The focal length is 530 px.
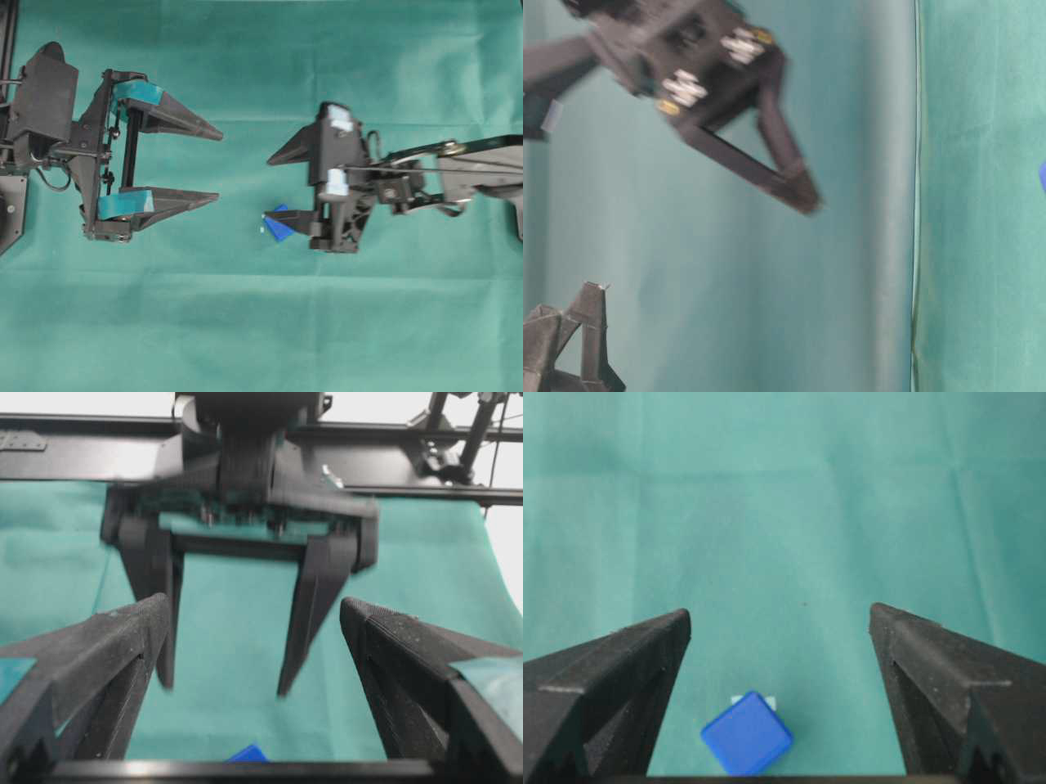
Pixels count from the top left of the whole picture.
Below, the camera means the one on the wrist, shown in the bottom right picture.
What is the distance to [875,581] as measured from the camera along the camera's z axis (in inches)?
14.24

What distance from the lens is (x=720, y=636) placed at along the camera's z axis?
347 mm

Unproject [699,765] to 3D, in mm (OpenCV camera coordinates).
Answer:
(-49, 103, 323)

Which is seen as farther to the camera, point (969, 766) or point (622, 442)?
point (622, 442)

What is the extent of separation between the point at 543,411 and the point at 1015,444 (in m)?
0.349

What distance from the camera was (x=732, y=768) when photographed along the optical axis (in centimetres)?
27.2

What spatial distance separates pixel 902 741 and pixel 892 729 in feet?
0.704

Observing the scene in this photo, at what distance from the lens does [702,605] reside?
0.353 m

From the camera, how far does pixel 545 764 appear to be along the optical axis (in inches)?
2.93

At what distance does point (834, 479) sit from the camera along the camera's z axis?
0.382 meters

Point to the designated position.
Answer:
(771, 701)

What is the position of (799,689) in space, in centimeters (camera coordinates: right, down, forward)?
(1.2, 5.9, 33.9)

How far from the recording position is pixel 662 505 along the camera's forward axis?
0.372 meters

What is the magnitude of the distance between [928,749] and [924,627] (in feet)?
0.090

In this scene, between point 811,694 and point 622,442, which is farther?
point 622,442

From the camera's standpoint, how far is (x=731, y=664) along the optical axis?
34.2 centimetres

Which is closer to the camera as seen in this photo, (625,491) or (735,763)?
(735,763)

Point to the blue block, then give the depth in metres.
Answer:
(747, 733), 0.276 metres

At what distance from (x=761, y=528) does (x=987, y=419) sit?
19.2cm
